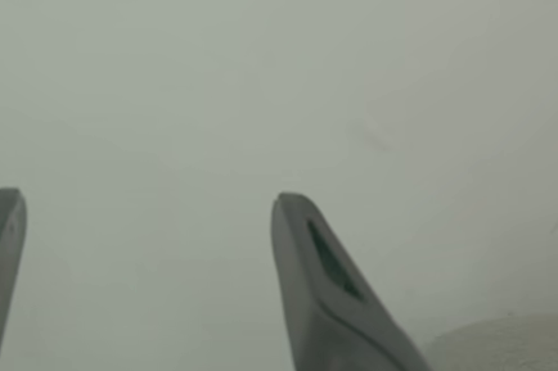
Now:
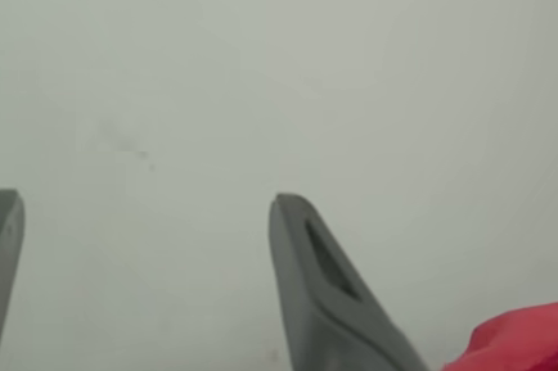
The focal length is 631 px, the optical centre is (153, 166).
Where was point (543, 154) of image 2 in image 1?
out of view
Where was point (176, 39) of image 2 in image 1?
[410, 54]
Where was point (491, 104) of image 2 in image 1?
out of view
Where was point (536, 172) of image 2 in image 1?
out of view
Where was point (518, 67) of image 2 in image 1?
out of view
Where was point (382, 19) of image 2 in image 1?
out of view
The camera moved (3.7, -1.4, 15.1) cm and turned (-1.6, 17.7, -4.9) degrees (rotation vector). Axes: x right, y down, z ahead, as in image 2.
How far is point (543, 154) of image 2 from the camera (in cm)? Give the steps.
Same point in image 1: out of view, so can't triangulate
Depth ≈ 45.1 cm
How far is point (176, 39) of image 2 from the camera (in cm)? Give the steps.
Same point in image 1: (410, 54)
Lens distortion: small
Corrected for the turn = (410, 54) rotated by (1.6, -17.7, 4.9) degrees = (212, 57)
Disparity in x = 212 − 176 = 36 px
Pixels from centre = 212 − 153 = 59 px
Depth = (focal length × move right − pixels from centre × move ahead) / disparity = (631 × 3.7 − 59 × 15.1) / 36 = (2334.7 − 890.9) / 36 = 1443.8 / 36 = 40.1 cm
